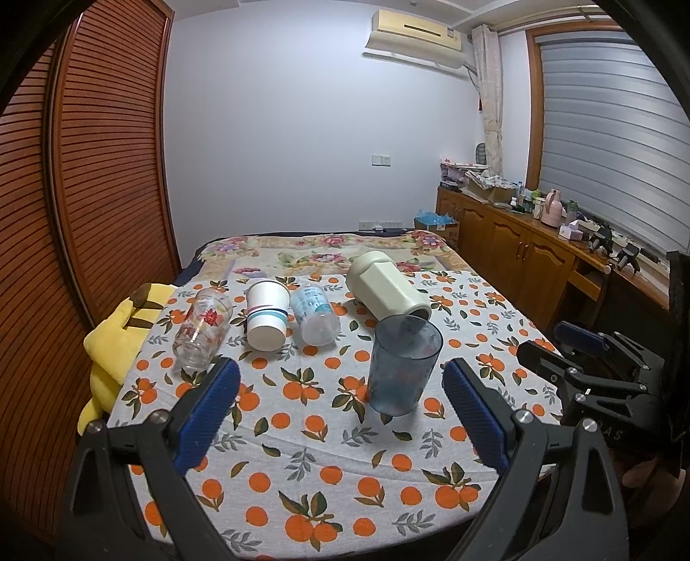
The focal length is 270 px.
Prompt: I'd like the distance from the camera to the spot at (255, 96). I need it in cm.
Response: About 163.5 cm.

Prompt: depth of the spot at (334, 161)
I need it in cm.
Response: About 205.2 cm.

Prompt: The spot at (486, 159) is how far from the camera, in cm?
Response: About 189.5 cm.

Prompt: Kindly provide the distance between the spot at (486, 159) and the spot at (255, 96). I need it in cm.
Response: About 203.4 cm.

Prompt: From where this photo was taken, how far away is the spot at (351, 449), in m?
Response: About 0.229 m.

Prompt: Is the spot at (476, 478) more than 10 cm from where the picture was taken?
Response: Yes.

